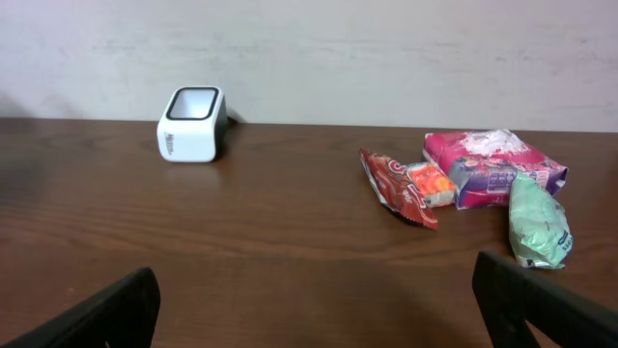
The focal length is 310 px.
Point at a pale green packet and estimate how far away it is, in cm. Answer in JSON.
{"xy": [538, 221], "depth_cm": 29.7}
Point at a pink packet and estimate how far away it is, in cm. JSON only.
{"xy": [491, 166], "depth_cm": 37.0}
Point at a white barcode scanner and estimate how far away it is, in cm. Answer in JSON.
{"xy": [193, 123], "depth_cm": 45.7}
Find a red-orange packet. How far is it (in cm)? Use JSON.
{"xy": [406, 186], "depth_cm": 36.6}
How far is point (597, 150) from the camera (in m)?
0.527
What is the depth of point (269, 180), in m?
0.451
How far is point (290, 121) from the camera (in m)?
0.606
